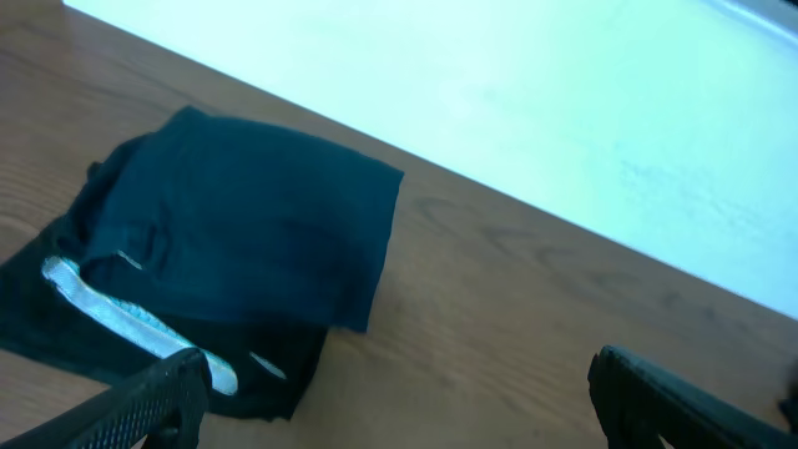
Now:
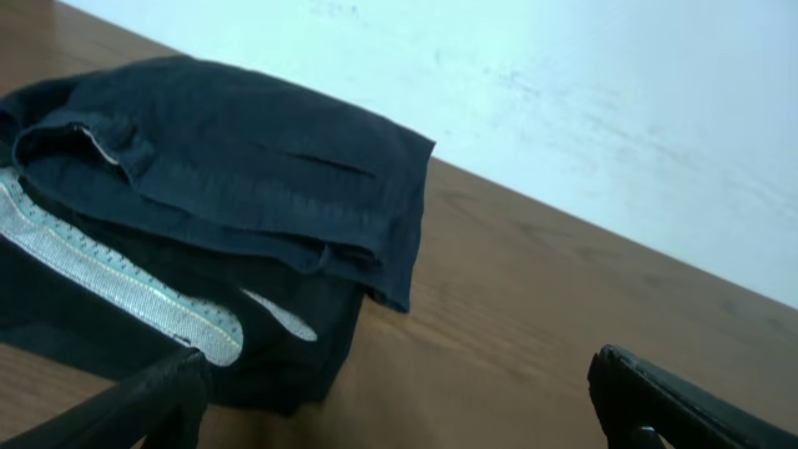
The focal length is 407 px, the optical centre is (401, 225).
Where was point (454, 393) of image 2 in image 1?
[390, 398]
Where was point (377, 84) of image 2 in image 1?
[364, 93]
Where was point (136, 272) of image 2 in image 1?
[167, 330]
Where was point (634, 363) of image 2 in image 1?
on the gripper
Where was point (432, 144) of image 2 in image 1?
[401, 174]
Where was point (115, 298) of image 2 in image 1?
[155, 351]
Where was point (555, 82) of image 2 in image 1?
[528, 103]
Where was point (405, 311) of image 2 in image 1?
[363, 331]
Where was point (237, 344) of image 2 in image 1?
[234, 384]
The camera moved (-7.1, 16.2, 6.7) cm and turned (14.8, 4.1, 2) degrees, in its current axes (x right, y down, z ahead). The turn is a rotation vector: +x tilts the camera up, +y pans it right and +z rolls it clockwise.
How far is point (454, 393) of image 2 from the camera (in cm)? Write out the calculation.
Match in image 1: (390, 398)
Lens distortion: small
Corrected for the turn = (390, 398) rotated by (-14.8, -4.1, -2) degrees = (365, 543)
Parallax in y = 543 - 393 = 150 px
Pixels from centre = 543 - 225 = 318 px
Depth = (focal length · move down - pixels from centre · move ahead) / parallax = (407 · 16.2 - 318 · 6.7) / 150 = (6593.4 - 2130.6) / 150 = 4462.8 / 150 = 29.8 cm
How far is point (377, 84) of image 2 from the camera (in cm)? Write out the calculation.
Match in image 1: (364, 93)
Lens distortion: small
Corrected for the turn = (364, 93) rotated by (-14.8, -4.1, -2) degrees = (334, 204)
Parallax in y = 204 - 84 = 120 px
Pixels from centre = 204 - 225 = -21 px
Depth = (focal length · move down - pixels from centre · move ahead) / parallax = (407 · 16.2 - (-21) · 6.7) / 120 = (6593.4 - (-140.7)) / 120 = 6734.1 / 120 = 56.1 cm
